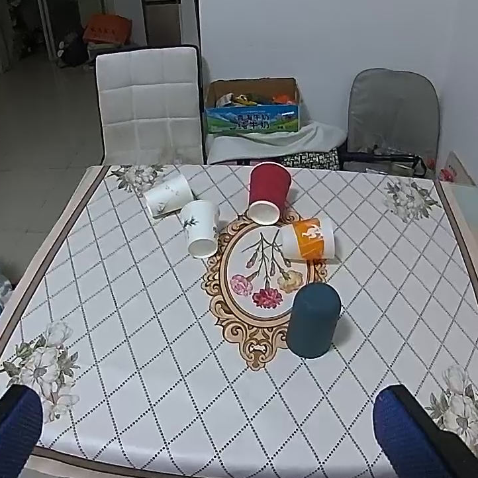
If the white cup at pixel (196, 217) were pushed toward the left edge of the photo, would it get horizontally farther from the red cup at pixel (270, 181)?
yes
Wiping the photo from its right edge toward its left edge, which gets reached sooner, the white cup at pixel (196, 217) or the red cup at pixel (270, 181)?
the red cup
